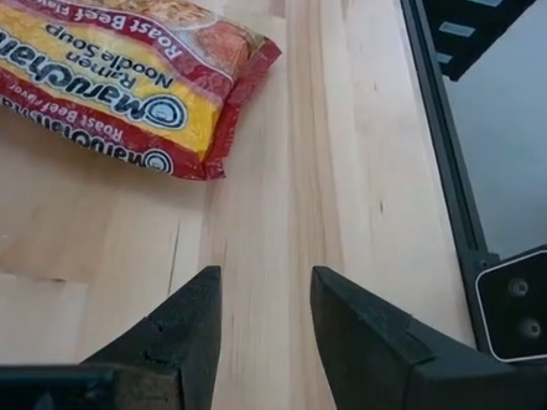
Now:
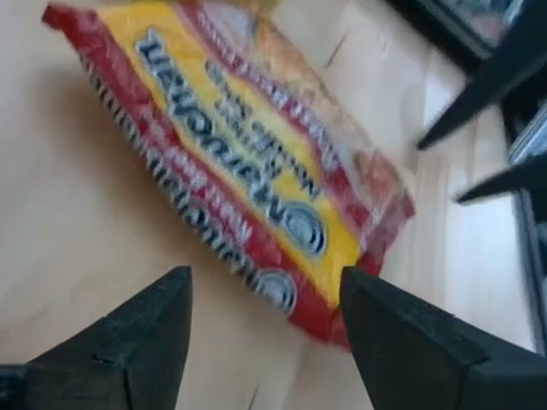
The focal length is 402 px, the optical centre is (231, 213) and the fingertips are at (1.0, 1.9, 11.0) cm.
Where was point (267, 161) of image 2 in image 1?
[122, 77]
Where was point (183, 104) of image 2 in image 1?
[41, 68]
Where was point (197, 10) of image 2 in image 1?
out of view
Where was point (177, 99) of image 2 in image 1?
[34, 67]
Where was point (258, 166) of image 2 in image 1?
[114, 84]
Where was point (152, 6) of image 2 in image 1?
out of view
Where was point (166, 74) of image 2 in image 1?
[17, 54]
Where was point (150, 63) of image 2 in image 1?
[2, 52]
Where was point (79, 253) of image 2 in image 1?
[26, 195]
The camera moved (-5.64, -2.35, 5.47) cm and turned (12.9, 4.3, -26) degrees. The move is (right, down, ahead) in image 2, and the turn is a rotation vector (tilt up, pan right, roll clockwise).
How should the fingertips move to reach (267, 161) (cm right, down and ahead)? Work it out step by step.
Same point in image 1: (122, 77)
Lens distortion: small
Corrected for the turn = (122, 77) rotated by (-12.9, -4.3, 26) degrees = (146, 130)
Parallax in x = 146 - 267 = -121 px
Pixels from centre = 146 - 231 = -85 px
Depth = (focal length * move right - pixels from centre * move ahead) / parallax = (402 * (-5.64) - (-85) * 5.47) / (-121) = (-2267.28 - (-464.95)) / (-121) = -1802.33 / (-121) = 14.9 cm
Right of the camera = (x - centre x) * depth / focal length = (267 - 231) * 14.9 / 402 = 1.3 cm
Down from the camera = (y - centre y) * depth / focal length = (161 - 213) * 14.9 / 402 = -1.9 cm
From the fingertips = (right, down, depth) - fingertips = (1.3, -1.9, 14.9) - (1.0, 1.9, 11.0) = (0.3, -3.8, 3.9) cm
Between the fingers? no
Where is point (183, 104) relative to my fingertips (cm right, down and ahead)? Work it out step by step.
Same point in image 1: (41, 68)
Lens distortion: small
Corrected for the turn = (41, 68) rotated by (-12.9, -4.3, 26) degrees = (80, 88)
Parallax in x = 80 - 183 = -103 px
Pixels from centre = 80 - 231 = -151 px
Depth = (focal length * move right - pixels from centre * move ahead) / parallax = (402 * (-5.64) - (-151) * 5.47) / (-103) = (-2267.28 - (-825.97)) / (-103) = -1441.31 / (-103) = 14.0 cm
Right of the camera = (x - centre x) * depth / focal length = (183 - 231) * 14.0 / 402 = -1.7 cm
Down from the camera = (y - centre y) * depth / focal length = (104 - 213) * 14.0 / 402 = -3.8 cm
From the fingertips = (right, down, depth) - fingertips = (-1.7, -3.8, 14.0) - (1.0, 1.9, 11.0) = (-2.7, -5.7, 3.0) cm
Between the fingers? no
